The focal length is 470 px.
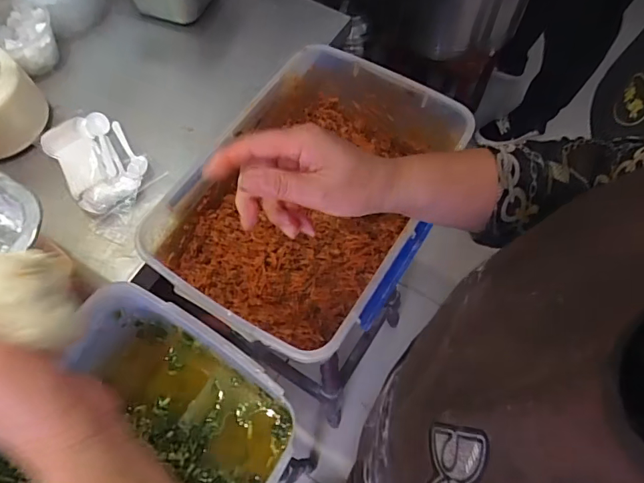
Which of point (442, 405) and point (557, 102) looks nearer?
point (442, 405)

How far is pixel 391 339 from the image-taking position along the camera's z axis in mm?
1382

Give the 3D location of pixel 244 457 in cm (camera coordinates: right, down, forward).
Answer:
(-9.9, 27.5, 59.7)

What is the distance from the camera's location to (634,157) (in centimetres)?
34.7

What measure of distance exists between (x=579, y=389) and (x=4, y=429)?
26.1 centimetres

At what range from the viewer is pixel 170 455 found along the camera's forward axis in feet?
1.908

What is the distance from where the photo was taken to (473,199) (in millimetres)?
369

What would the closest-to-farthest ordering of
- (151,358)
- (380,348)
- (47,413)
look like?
(47,413)
(151,358)
(380,348)

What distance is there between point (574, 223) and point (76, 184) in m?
0.626

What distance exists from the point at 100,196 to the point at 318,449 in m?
0.961

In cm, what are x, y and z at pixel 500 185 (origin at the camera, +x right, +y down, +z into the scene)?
(14.2, -4.5, 37.3)

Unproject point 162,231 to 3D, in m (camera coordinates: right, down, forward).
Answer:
(-0.213, -0.013, 0.623)

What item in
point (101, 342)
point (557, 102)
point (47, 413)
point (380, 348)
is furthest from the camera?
point (557, 102)

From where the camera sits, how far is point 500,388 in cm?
22.0

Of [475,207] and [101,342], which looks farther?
[101,342]

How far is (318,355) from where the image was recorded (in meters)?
0.518

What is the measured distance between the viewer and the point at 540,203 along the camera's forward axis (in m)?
0.380

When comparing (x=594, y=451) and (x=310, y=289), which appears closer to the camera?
(x=594, y=451)

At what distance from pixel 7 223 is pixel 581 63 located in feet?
5.856

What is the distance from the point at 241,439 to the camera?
609mm

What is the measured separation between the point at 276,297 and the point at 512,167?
0.366 m

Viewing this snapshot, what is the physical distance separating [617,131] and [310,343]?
0.757 meters

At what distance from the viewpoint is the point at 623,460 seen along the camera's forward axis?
15.2 cm
